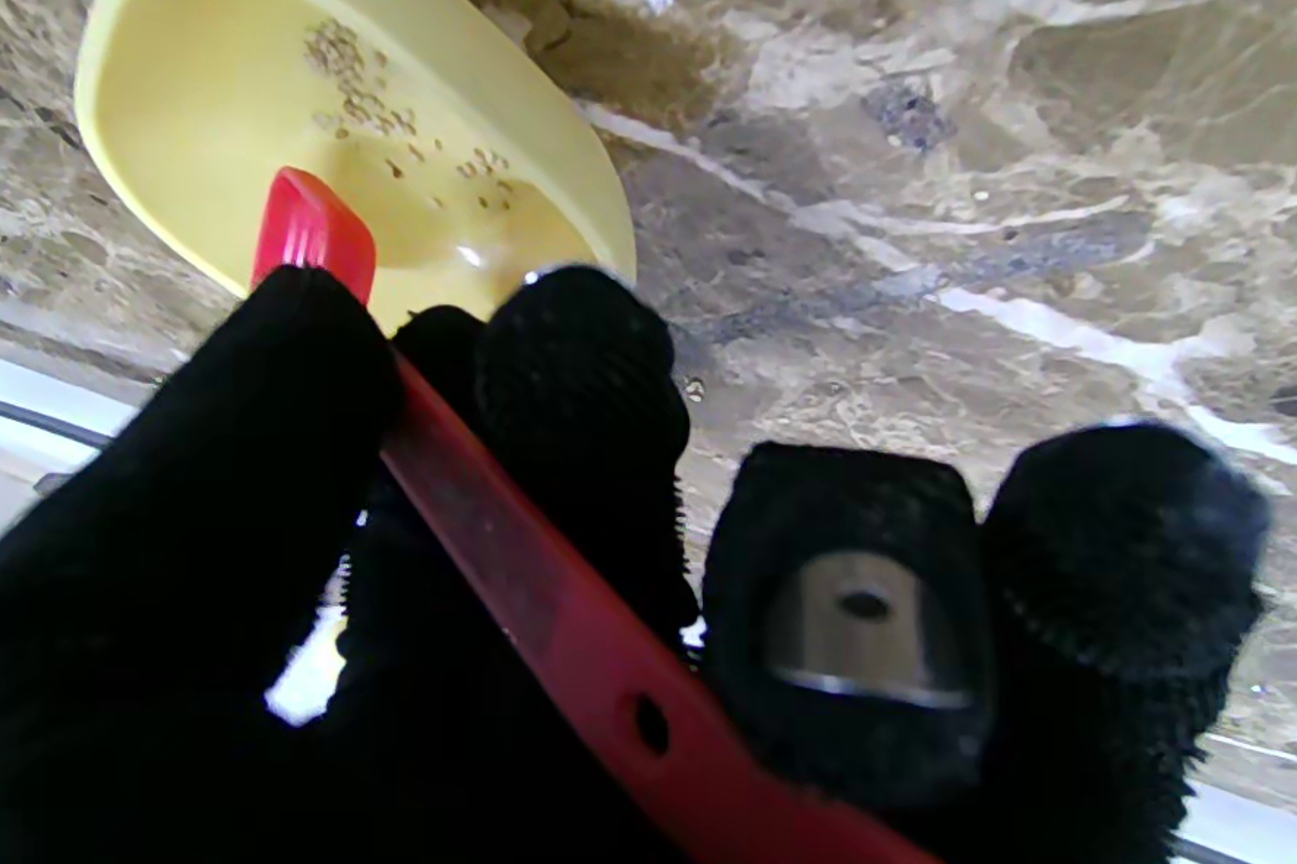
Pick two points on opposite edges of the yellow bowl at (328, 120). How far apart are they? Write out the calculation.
Actual size: about 8.9 cm
Edge pixels: (76, 59), (626, 195)
Size in the image = sqrt((626 - 76)^2 + (195 - 59)^2) = 567 px
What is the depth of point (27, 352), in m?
0.398
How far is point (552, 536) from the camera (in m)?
0.075
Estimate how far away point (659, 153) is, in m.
0.155
